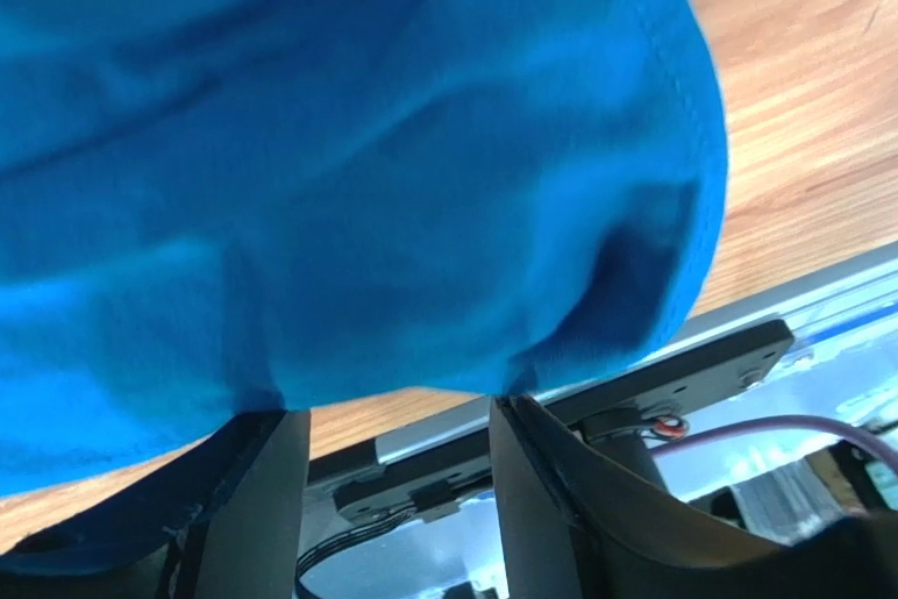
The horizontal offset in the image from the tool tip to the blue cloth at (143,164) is thirty-seven millimetres to the left.
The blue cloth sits one hundred nine millimetres from the camera.
